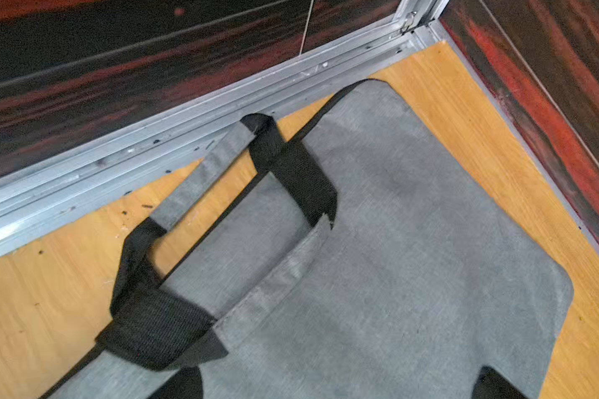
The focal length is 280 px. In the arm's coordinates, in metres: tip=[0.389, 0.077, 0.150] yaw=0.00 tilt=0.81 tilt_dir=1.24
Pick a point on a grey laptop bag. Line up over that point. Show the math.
Grey laptop bag: pixel (306, 349)
Going straight down, the gripper lands at: (277, 343)
Error right in the picture ≈ 0.020 m
Error up in the picture ≈ -0.004 m
Picture right, in the arm's axes = (cos(yaw), sin(yaw)) = (cos(0.00), sin(0.00)) = (1.000, 0.000)
Picture up, in the arm's axes = (-sin(yaw), cos(yaw)) = (0.000, 1.000)
Move = error right × picture right + error up × picture up = 0.020 × (1.000, 0.000) + (-0.004) × (0.000, 1.000) = (0.020, -0.004) m
New position = tip + move = (0.389, 0.077) + (0.020, -0.004) = (0.409, 0.073) m
Length of the move = √(0.020² + (-0.004)²) = 0.02040 m
Lined up before moving (within 0.02 m)? 0.02040 ≥ 0.02, so no
